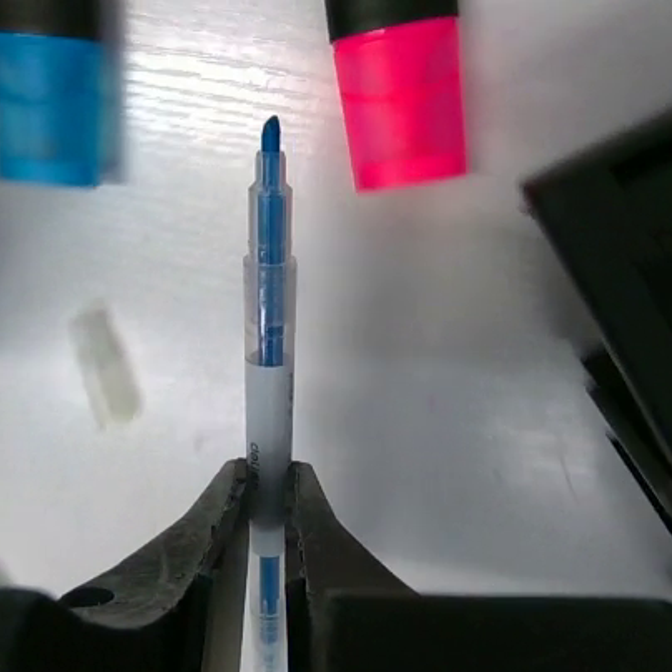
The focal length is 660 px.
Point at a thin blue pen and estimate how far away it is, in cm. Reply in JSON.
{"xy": [270, 316], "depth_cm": 12.1}
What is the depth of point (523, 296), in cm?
16.9
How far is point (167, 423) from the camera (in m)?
0.195
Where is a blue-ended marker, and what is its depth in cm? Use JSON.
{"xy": [50, 82], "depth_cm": 14.6}
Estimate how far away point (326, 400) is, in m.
0.186
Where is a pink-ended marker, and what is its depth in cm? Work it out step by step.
Pixel: (400, 92)
Endpoints: (339, 96), (463, 87)
Apparent size = √((463 − 339)² + (96 − 87)²) = 124 px
Real size ≈ 2.7 cm
Distance = focal length × real size / apparent size = 660 × 2.7 / 124 = 14.4 cm
